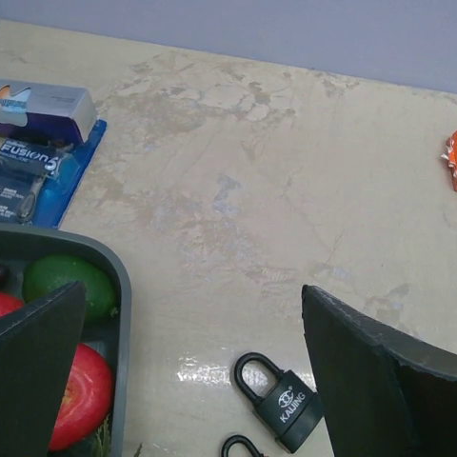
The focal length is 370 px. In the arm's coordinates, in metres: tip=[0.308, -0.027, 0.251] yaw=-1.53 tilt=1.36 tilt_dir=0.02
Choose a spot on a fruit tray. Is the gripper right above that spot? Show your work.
Fruit tray: at (9, 245)
Spot straight below the gripper: (167, 379)
Error right in the picture ≈ -0.155 m
Error up in the picture ≈ 0.106 m
Picture right, in the arm's axes = (cos(yaw), sin(yaw)) = (cos(-1.53), sin(-1.53)) = (0.041, -0.999)
Picture up, in the arm's axes = (-sin(yaw), cos(yaw)) = (0.999, 0.041)
Move = error right × picture right + error up × picture up = -0.155 × (0.041, -0.999) + 0.106 × (0.999, 0.041) = (0.100, 0.159) m
New position = tip + move = (0.308, -0.027) + (0.100, 0.159) = (0.408, 0.132) m
Length of the move = √(0.100² + 0.159²) = 0.188 m
Lined up (within 0.02 m)? 0.188 ≥ 0.02, so no
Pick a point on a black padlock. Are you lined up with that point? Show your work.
Black padlock: at (289, 408)
Spot straight below the gripper: (167, 379)
Error right in the picture ≈ 0.110 m
Error up in the picture ≈ -0.026 m
Picture right, in the arm's axes = (cos(yaw), sin(yaw)) = (cos(-1.53), sin(-1.53)) = (0.041, -0.999)
Picture up, in the arm's axes = (-sin(yaw), cos(yaw)) = (0.999, 0.041)
Move = error right × picture right + error up × picture up = 0.110 × (0.041, -0.999) + (-0.026) × (0.999, 0.041) = (-0.021, -0.111) m
New position = tip + move = (0.308, -0.027) + (-0.021, -0.111) = (0.287, -0.138) m
Length of the move = √((-0.021)² + (-0.111)²) = 0.113 m
Lined up (within 0.02 m)? 0.113 ≥ 0.02, so no
